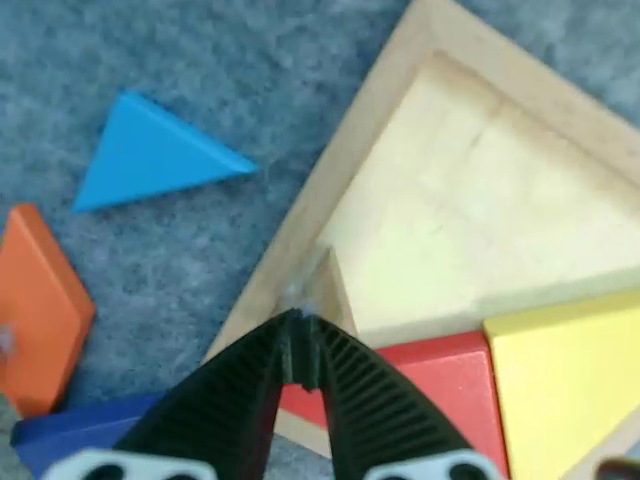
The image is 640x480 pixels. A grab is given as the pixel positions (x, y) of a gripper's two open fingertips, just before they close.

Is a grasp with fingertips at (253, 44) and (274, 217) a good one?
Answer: No

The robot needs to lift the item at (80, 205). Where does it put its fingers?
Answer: [[121, 38], [189, 229]]

